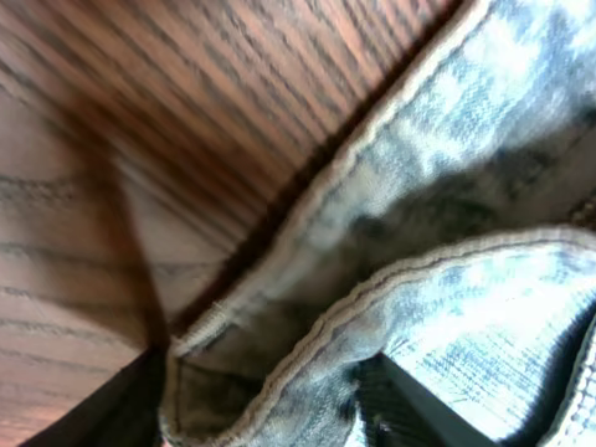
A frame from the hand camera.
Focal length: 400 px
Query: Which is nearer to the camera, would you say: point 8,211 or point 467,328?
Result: Point 8,211.
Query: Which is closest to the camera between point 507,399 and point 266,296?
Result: Point 266,296.
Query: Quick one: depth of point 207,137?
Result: 63 mm.
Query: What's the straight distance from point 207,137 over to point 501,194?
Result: 56 mm.
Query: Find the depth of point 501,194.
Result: 79 mm.
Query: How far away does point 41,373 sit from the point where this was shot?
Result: 87 mm.
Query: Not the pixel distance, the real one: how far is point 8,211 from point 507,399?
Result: 129 mm.
